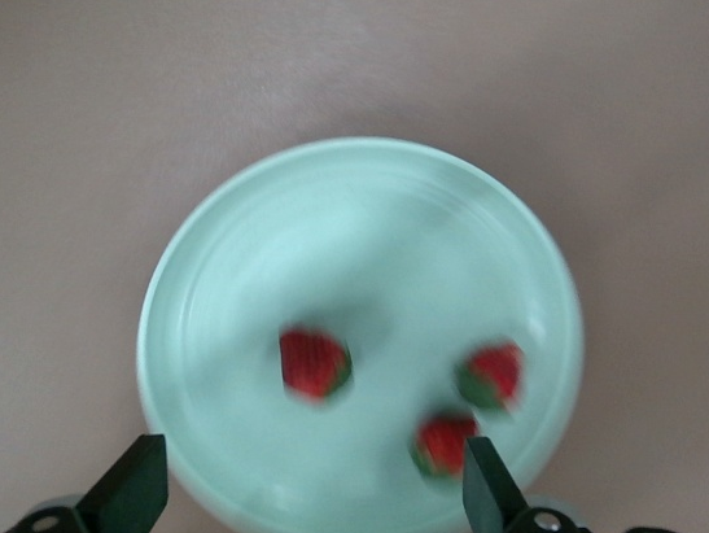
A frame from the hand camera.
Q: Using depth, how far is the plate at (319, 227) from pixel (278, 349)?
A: About 6.2 cm
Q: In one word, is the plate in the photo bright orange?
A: No
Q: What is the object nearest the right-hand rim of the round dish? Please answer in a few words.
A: A red strawberry
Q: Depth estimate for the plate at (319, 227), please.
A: About 23.0 cm
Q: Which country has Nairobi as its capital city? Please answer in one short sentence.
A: Nairobi is the capital city of Kenya.
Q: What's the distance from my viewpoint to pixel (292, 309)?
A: About 23.9 cm
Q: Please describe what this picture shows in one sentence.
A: Three red strawberries with green ends rest on a pale turquoise plate on a plain brownish surface, with two dark gripper fingers visible at the bottom edge.
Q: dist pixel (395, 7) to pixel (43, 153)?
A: About 17.1 cm
